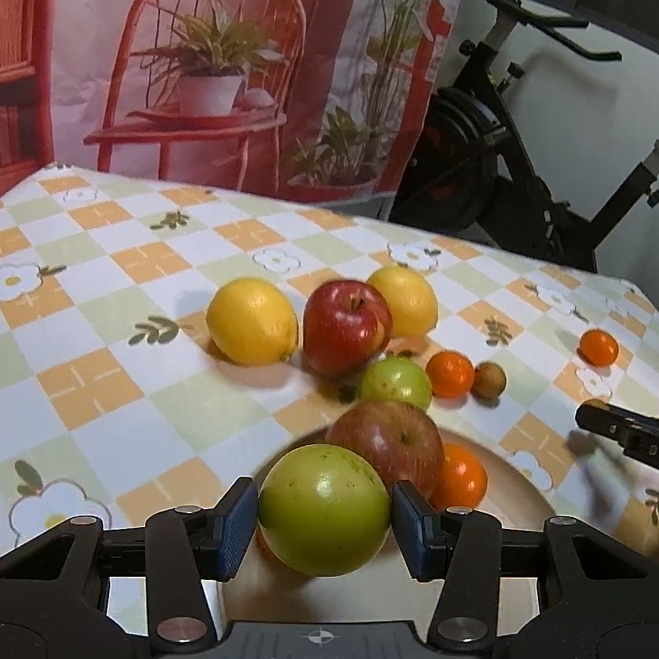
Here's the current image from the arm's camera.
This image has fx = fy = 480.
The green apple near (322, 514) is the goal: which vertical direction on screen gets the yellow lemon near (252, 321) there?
Down.
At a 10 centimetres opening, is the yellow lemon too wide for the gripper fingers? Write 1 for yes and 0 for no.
0
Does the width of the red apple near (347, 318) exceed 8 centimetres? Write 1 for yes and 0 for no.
0
